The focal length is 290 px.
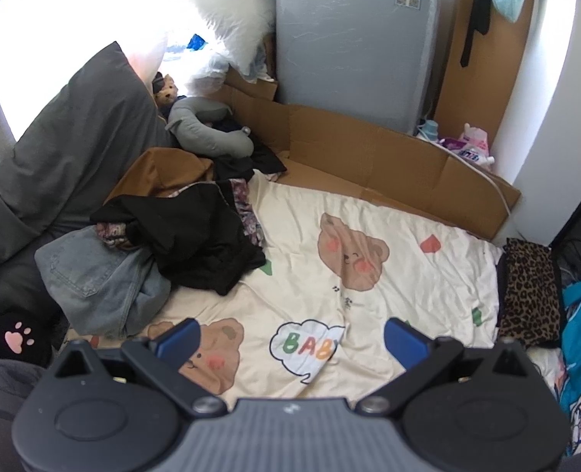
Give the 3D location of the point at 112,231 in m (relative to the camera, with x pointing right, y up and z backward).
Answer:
(-0.397, 0.015, -0.542)

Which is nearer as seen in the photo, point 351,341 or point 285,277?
point 351,341

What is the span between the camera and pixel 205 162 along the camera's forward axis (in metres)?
0.738

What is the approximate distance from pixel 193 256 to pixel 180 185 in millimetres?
216

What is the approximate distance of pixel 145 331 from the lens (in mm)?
539

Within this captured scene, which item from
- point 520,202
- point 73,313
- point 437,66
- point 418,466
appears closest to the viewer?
point 418,466

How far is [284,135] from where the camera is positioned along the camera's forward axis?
931 millimetres

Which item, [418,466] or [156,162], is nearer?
[418,466]

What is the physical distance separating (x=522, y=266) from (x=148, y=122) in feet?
3.545

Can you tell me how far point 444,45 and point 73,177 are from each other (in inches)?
45.17

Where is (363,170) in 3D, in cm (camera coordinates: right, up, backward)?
(22.8, 20.7, -85.5)

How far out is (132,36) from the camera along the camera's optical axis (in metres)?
0.573

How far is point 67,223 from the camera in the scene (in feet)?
1.770

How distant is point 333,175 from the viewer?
3.030 feet

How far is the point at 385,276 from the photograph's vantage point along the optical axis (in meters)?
0.640

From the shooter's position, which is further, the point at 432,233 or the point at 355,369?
the point at 432,233

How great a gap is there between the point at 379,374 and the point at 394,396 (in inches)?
19.69

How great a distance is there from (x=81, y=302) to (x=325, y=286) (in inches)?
21.07

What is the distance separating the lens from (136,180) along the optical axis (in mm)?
665

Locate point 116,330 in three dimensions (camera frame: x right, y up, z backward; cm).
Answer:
(-36.6, -19.2, -48.6)

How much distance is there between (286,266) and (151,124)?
1.797ft

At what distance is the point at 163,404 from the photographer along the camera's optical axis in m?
0.053

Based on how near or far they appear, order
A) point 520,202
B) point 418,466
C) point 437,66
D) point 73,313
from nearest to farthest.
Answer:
point 418,466
point 73,313
point 520,202
point 437,66
